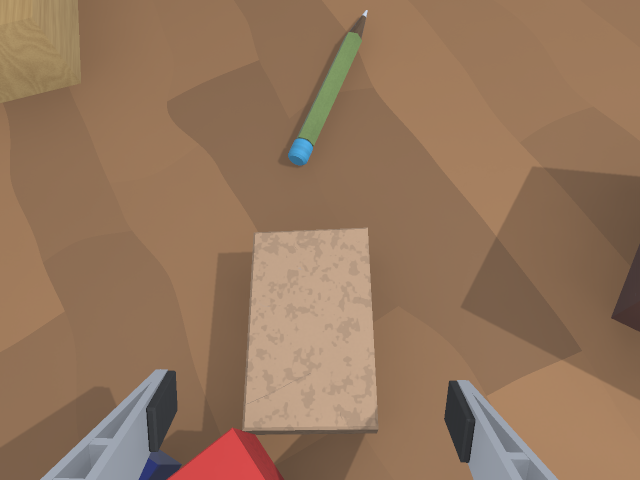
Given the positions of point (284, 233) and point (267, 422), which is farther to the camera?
point (284, 233)

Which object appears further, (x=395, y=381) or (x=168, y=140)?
(x=168, y=140)

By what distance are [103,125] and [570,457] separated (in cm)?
21.7

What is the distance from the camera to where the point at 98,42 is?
0.24 meters

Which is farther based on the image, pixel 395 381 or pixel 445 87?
pixel 445 87

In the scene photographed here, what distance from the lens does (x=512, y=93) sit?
0.20 metres

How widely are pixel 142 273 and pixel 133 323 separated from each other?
0.02 metres

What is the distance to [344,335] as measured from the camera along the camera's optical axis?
14.3 centimetres

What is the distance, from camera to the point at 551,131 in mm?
193

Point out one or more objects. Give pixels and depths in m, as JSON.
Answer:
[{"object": "pencil", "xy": [327, 95], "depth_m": 0.200}, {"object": "box", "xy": [310, 335], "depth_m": 0.144}]

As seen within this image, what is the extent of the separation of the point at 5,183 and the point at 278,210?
0.390 ft

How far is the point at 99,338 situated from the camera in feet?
0.56

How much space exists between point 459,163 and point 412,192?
0.075ft

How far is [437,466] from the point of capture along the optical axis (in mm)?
146

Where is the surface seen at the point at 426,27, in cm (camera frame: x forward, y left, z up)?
(22.2, -4.9, 9.8)

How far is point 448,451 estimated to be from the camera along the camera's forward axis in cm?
14.7

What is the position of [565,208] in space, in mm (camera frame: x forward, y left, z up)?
(178, -91, 12)

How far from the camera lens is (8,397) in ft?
0.54
